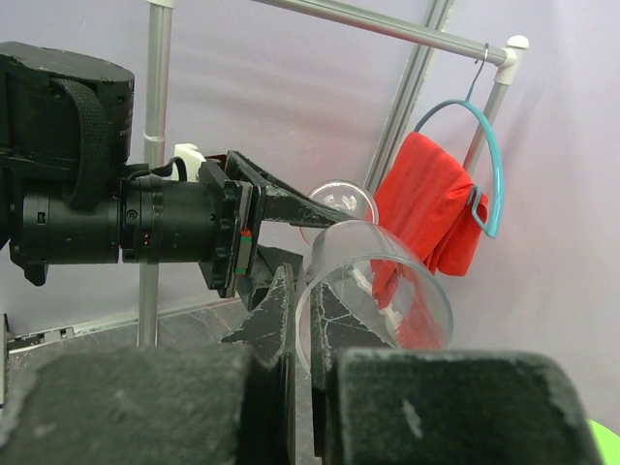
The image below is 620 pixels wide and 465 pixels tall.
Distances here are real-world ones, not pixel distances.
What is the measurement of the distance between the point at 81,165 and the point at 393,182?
0.59 m

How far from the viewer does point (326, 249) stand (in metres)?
0.16

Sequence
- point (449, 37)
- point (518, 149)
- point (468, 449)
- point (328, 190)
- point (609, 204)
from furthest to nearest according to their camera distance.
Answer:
point (518, 149) → point (609, 204) → point (449, 37) → point (328, 190) → point (468, 449)

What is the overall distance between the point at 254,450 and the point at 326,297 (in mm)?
71

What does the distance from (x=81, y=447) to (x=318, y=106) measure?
2.413ft

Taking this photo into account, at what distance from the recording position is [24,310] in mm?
620

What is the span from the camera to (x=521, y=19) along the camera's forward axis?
2.021 feet

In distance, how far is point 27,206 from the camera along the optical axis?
193mm

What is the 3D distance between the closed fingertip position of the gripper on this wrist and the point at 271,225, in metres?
0.68

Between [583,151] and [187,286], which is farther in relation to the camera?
[187,286]

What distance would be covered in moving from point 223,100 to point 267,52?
105mm

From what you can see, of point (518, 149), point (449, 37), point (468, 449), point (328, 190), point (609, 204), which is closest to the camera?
point (468, 449)

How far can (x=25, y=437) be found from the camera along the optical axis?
0.098 ft

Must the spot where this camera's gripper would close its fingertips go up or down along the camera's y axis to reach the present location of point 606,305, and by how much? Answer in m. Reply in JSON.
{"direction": "down", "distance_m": 0.088}

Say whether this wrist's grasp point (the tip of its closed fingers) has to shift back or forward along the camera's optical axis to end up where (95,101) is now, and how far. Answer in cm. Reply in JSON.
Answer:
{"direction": "forward", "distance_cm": 2.6}

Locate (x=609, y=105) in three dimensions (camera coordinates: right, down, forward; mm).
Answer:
(420, -180, 524)

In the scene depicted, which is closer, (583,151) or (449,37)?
(449,37)

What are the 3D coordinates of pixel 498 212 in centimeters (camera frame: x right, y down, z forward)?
(20.5, -2.3, 40.8)

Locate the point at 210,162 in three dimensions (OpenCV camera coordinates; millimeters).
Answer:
(-75, -54, 286)

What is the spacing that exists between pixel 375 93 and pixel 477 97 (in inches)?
8.13

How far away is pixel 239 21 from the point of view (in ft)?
1.84

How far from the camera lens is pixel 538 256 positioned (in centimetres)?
61.7

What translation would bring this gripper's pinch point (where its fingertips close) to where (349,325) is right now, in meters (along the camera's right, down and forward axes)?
(0.011, 0.005, -0.062)

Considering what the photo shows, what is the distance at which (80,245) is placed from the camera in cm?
21.0

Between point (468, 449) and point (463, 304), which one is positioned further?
point (463, 304)

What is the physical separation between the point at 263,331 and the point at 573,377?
68.4 cm

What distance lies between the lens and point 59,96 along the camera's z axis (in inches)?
6.71
